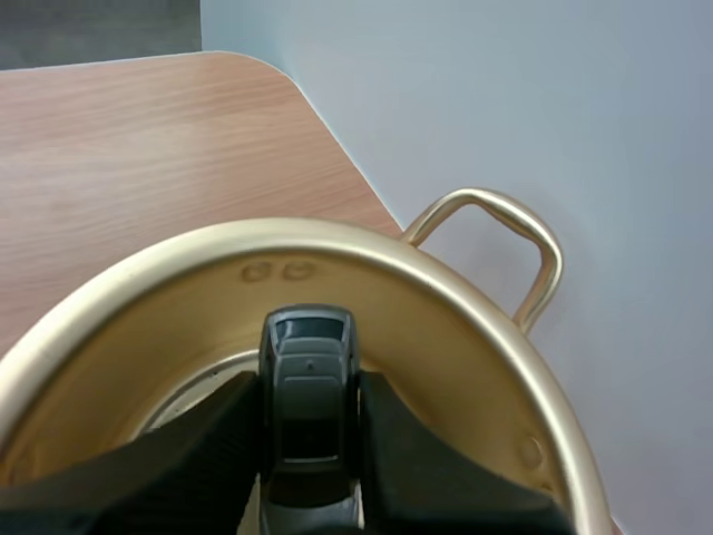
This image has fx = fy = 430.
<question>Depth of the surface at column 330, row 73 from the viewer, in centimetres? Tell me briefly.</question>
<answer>From the lens, the surface at column 330, row 73 is about 25.6 centimetres away.</answer>
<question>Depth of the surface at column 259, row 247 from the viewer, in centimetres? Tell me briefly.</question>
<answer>From the lens, the surface at column 259, row 247 is about 12.7 centimetres away.</answer>
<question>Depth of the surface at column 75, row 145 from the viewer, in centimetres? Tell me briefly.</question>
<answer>From the lens, the surface at column 75, row 145 is about 22.0 centimetres away.</answer>
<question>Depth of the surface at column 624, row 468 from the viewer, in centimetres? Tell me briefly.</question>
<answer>From the lens, the surface at column 624, row 468 is about 18.3 centimetres away.</answer>
